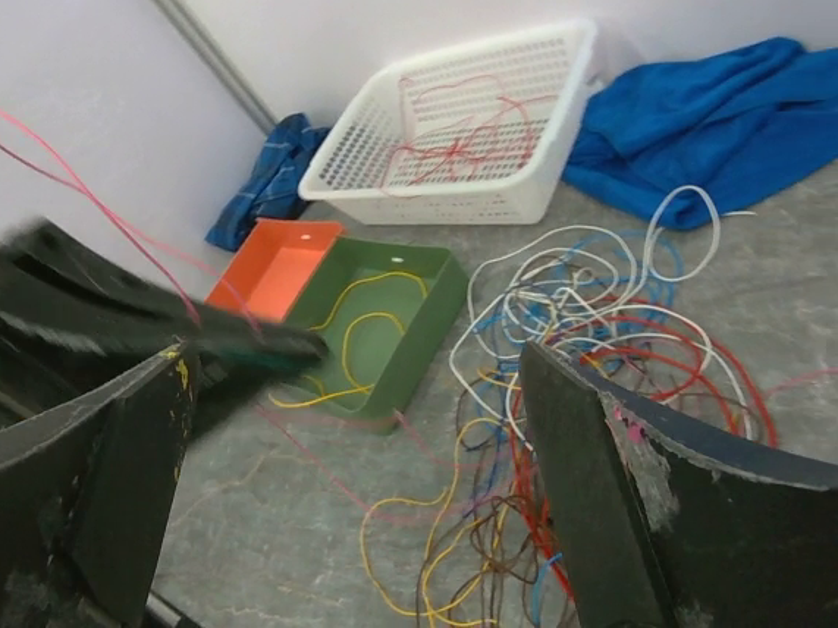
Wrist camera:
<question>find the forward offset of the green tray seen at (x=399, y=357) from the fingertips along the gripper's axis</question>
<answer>I'd say 22.5 cm.</answer>
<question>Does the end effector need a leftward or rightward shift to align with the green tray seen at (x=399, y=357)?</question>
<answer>Right.</answer>
